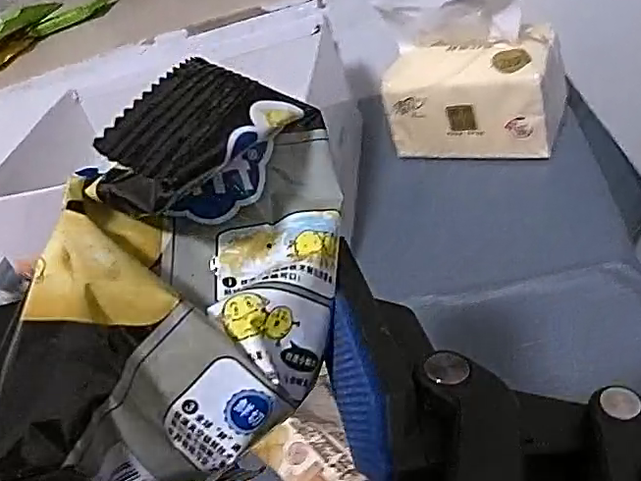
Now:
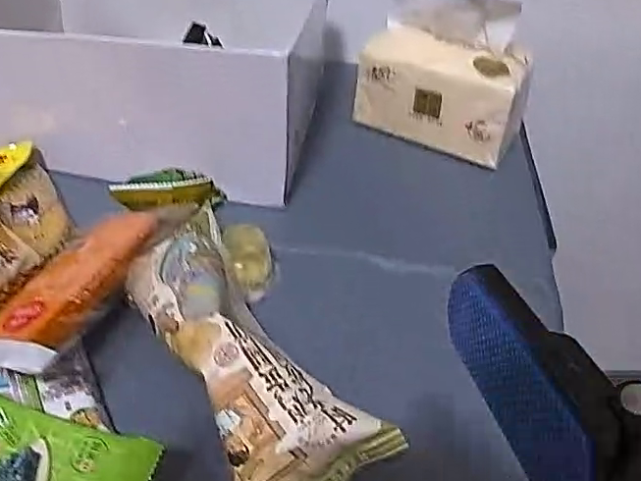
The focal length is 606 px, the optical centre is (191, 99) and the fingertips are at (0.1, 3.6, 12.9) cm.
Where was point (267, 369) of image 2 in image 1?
[337, 458]
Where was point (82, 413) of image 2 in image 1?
out of view
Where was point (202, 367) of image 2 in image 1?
[279, 469]
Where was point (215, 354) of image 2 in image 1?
[287, 454]
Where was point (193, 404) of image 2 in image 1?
out of view
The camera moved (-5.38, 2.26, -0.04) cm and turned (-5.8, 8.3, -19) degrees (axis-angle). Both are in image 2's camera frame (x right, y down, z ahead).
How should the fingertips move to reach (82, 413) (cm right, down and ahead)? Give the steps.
Match in image 1: out of view, so can't triangulate
Estimated depth: about 26.0 cm
Right of the camera: about -5.2 cm
Down from the camera: about 15.1 cm
From the fingertips = (right, down, depth) - fingertips = (-5.2, 15.1, 26.0) - (0.1, 3.6, 12.9) = (-5.3, 11.5, 13.1) cm
Between the fingers? no
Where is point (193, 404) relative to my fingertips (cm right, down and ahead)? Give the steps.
Match in image 1: out of view, so can't triangulate
Estimated depth: about 28.1 cm
Right of the camera: about 0.1 cm
Down from the camera: about 15.6 cm
From the fingertips = (right, down, depth) - fingertips = (0.1, 15.6, 28.1) - (0.1, 3.6, 12.9) = (0.0, 12.0, 15.2) cm
Between the fingers? no
